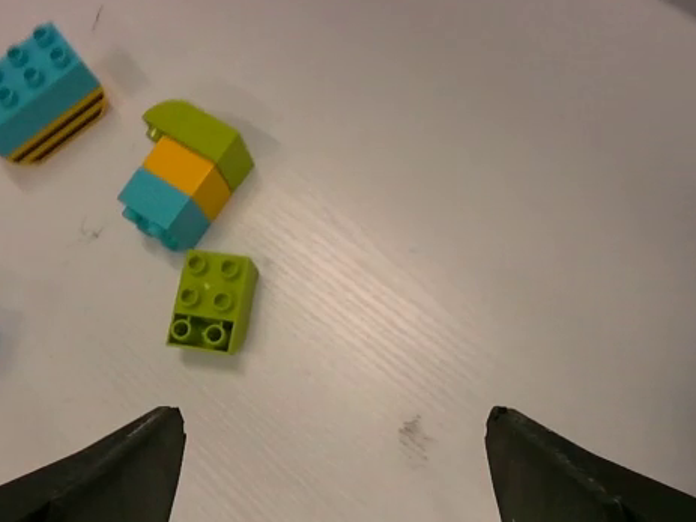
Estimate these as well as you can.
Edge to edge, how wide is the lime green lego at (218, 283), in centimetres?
3.4
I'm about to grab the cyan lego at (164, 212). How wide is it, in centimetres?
2.5
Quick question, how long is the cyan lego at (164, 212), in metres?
0.042
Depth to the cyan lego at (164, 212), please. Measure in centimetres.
27.2
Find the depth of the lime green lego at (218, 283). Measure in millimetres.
275
